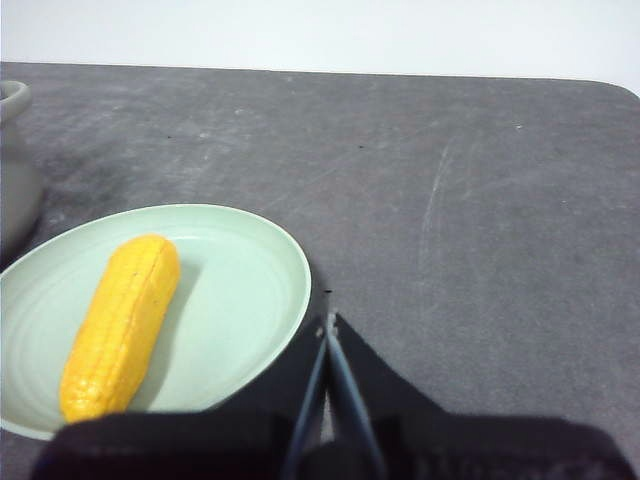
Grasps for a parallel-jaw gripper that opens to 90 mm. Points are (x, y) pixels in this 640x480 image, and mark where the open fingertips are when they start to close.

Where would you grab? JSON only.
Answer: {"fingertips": [[68, 326], [198, 318]]}

